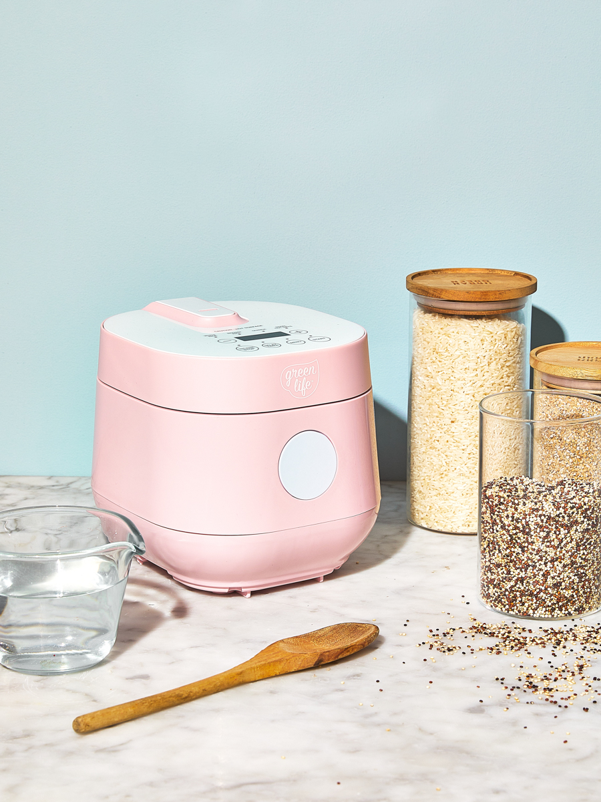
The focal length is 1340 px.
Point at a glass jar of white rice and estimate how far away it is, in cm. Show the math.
Position in the image: (457, 381)
Endpoints: (433, 528), (481, 268)
Size in the image = √((481 - 433)² + (528 - 268)²) = 264 px
Physical size ≈ 24.5 cm
Distance = focal length · physical size / size in the image = 1340 · 24.5 / 264 = 124.4 cm
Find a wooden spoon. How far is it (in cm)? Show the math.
Position in the image: (244, 674)
Endpoints: (75, 729), (376, 628)
Size in the image = √((376 - 75)² + (729 - 628)²) = 317 px
Physical size ≈ 24.1 cm
Distance = focal length · physical size / size in the image = 1340 · 24.1 / 317 = 101.9 cm
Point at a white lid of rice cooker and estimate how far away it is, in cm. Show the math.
Position in the image: (233, 355)
Endpoints: (101, 350), (368, 360)
Size in the image = √((368 - 101)² + (360 - 350)²) = 267 px
Physical size ≈ 22.1 cm
Distance = focal length · physical size / size in the image = 1340 · 22.1 / 267 = 110.9 cm
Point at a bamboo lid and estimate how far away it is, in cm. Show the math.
Position in the image: (470, 283)
Endpoints: (406, 283), (534, 285)
Size in the image = √((534 - 406)² + (285 - 283)²) = 128 px
Physical size ≈ 11.9 cm
Distance = focal length · physical size / size in the image = 1340 · 11.9 / 128 = 124.6 cm
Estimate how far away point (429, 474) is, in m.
1.268
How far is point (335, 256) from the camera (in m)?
1.355
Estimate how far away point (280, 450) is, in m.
1.093
